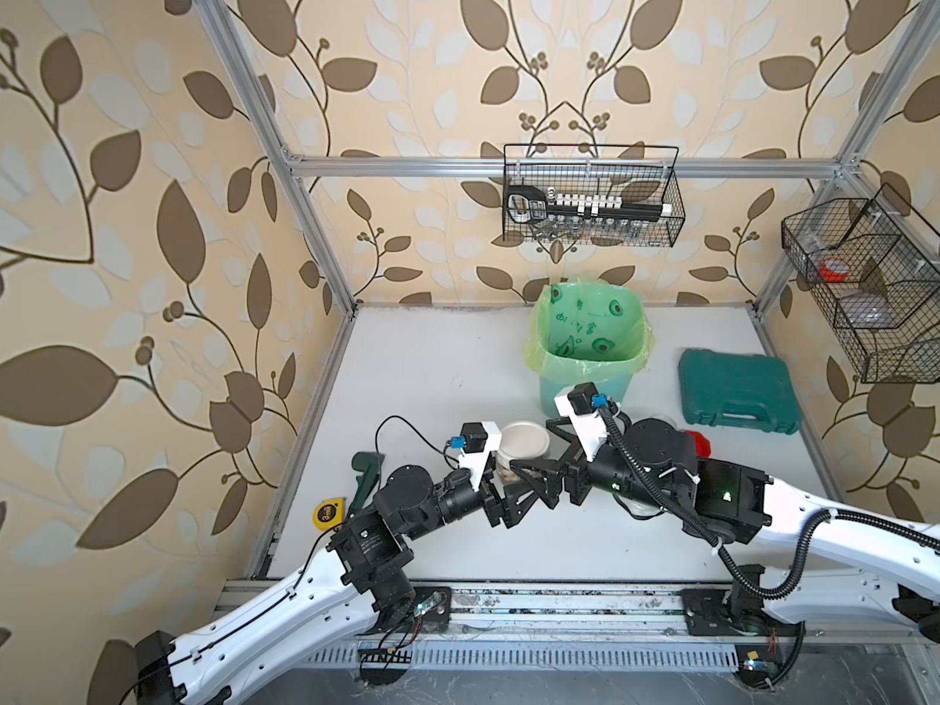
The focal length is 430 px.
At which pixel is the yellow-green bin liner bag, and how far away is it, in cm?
(583, 333), 100.3 cm
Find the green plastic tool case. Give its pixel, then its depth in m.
(745, 390), 0.983 m
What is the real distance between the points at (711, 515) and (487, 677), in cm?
49.3
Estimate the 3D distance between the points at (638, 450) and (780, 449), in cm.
67.0
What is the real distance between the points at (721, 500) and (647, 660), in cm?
42.1
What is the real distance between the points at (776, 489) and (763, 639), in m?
0.456
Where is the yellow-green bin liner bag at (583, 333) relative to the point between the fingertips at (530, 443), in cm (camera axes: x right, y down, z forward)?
12.5, -17.1, 38.7
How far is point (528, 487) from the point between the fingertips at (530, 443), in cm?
6.0
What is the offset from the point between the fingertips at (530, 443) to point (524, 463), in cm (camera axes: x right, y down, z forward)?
-0.7, 1.2, -6.1
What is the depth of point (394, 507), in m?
0.506
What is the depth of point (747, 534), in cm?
45.3
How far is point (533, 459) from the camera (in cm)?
54.9
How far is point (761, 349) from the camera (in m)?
1.129
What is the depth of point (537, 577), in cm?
78.9
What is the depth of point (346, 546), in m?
0.539
